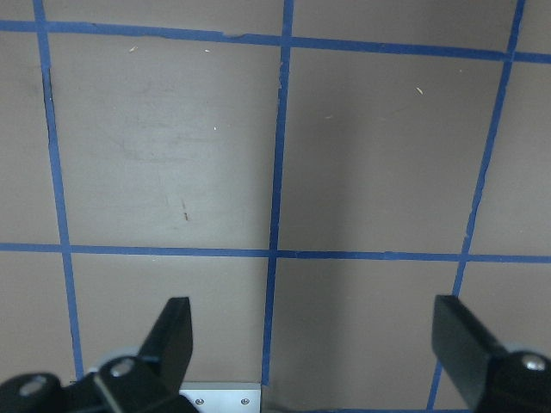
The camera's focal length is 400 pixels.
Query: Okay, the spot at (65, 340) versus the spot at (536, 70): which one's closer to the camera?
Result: the spot at (536, 70)
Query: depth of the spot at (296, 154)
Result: 45.0 cm
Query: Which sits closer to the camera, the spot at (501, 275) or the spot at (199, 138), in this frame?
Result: the spot at (199, 138)
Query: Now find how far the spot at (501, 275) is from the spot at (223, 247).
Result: 35.9 cm
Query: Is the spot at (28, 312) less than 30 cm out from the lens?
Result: no
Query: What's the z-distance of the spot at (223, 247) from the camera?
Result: 48.1 cm
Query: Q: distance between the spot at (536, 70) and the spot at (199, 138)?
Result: 37.6 cm
